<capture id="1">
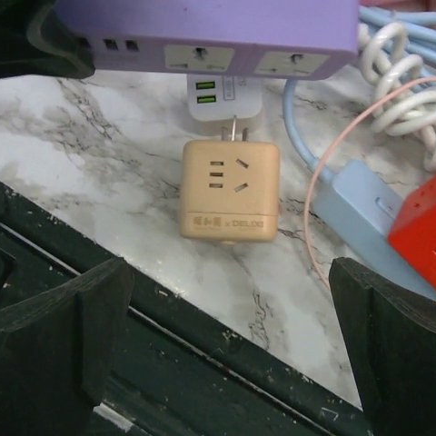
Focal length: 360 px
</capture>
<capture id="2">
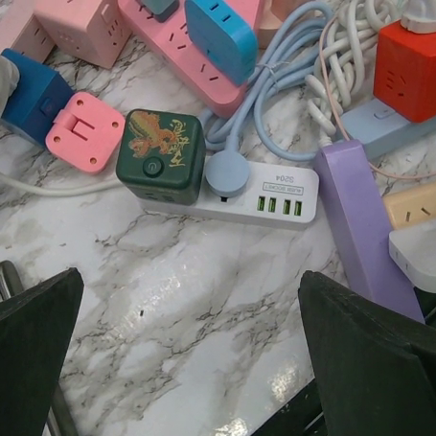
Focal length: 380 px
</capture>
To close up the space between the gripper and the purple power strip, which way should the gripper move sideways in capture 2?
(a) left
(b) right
b
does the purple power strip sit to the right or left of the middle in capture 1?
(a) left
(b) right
b
